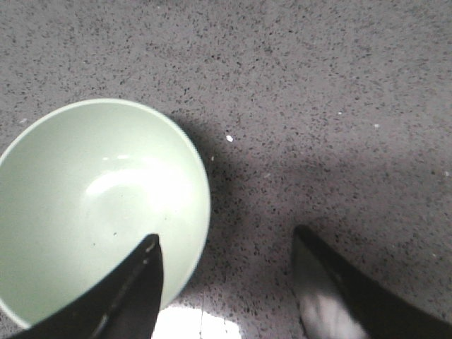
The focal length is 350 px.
how far sideways is the green bowl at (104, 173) from the tool tip
A rough figure will do. 9 centimetres to the left
How far forward until the jaws are level with the green bowl? A rough figure will do. 14 centimetres
